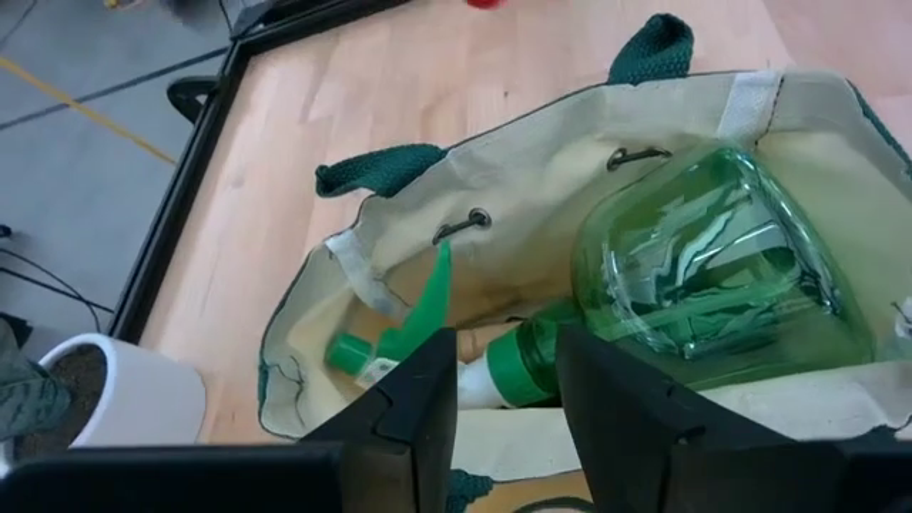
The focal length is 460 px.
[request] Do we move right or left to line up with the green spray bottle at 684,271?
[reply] Right, no doubt.
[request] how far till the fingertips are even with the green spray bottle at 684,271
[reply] The green spray bottle at 684,271 is 5.7 cm ahead.
